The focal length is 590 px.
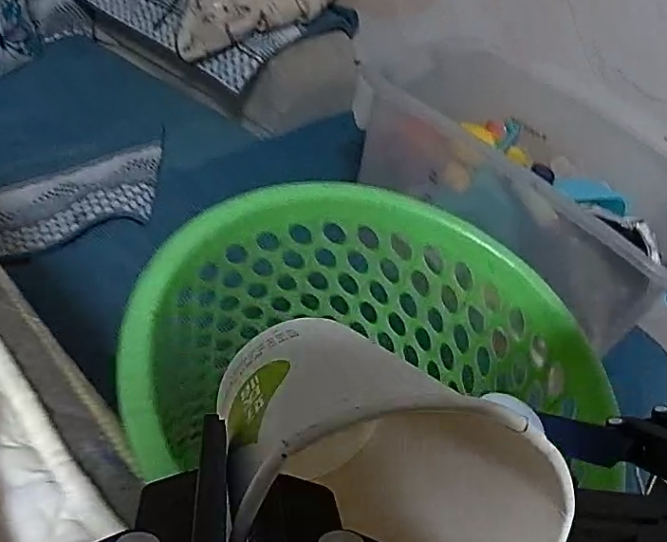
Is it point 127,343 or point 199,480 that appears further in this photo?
point 127,343

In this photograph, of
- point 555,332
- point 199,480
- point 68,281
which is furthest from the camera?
point 68,281

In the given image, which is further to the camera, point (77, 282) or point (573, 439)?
point (77, 282)

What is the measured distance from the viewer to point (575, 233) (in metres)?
0.574

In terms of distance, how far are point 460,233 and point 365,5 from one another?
2.430ft

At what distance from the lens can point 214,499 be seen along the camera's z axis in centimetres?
8.6

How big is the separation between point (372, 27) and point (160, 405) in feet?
2.975

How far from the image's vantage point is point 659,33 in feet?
2.213

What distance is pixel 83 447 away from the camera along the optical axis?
0.717 feet

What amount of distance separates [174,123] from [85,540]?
852 mm

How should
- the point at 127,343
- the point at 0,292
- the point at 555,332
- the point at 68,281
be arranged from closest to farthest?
the point at 127,343, the point at 0,292, the point at 555,332, the point at 68,281

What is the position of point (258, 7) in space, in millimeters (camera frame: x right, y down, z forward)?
(-103, -408, 834)

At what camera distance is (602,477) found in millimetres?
264

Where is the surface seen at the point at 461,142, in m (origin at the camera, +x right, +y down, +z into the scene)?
(0.136, -0.132, 0.592)

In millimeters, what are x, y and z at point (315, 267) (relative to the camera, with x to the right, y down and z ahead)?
(-12, -2, 384)

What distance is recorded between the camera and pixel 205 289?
1.041 ft

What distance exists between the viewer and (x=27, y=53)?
1.018 m

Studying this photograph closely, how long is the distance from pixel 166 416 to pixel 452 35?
0.840 metres

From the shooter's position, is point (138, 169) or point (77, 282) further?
point (138, 169)

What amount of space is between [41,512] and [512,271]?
30.1 centimetres

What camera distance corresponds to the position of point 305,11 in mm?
885

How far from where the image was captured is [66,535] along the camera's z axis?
183 mm

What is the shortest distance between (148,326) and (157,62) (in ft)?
3.006
